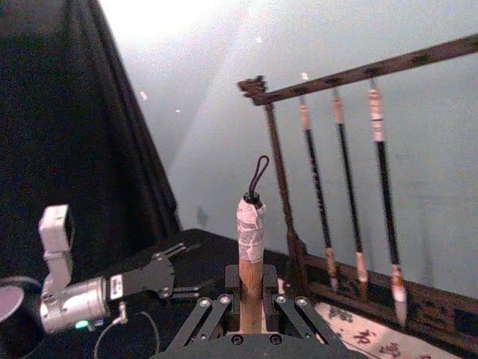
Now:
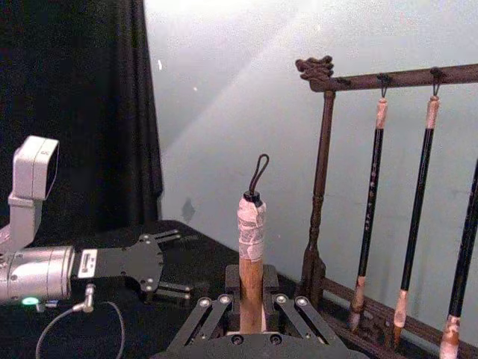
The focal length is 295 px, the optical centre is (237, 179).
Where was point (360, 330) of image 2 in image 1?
[340, 290]
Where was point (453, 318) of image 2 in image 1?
[395, 266]
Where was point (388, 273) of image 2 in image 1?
[369, 236]
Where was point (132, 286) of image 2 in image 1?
[153, 295]
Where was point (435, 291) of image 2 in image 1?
[408, 242]
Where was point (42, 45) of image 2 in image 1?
[40, 109]
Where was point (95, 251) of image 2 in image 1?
[119, 276]
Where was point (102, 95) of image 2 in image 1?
[102, 135]
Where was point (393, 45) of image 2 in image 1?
[319, 43]
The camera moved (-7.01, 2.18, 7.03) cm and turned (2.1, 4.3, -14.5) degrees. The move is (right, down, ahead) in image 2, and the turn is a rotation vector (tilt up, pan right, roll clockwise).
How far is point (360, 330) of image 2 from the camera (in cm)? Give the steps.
Match in image 1: (340, 290)
Lens distortion: small
With the camera's turn undone = (340, 290) rotated by (-2.1, -4.3, 14.5) degrees = (285, 320)
Shift in x = 285 - 360 = -75 px
Pixels from centre = 285 - 237 = 48 px
Depth = (focal length * move right - pixels from centre * move ahead) / shift = (295 * (-7.01) - 48 * 7.03) / (-75) = (-2067.95 - 337.44) / (-75) = -2405.39 / (-75) = 32.1 cm
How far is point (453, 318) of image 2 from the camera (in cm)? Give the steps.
Match in image 1: (395, 266)
Lens distortion: small
With the camera's turn undone = (395, 266) rotated by (-2.1, -4.3, 14.5) degrees = (343, 308)
Shift in x = 343 - 453 = -110 px
Pixels from centre = 343 - 237 = 106 px
Depth = (focal length * move right - pixels from centre * move ahead) / shift = (295 * (-7.01) - 106 * 7.03) / (-110) = (-2067.95 - 745.18) / (-110) = -2813.13 / (-110) = 25.6 cm
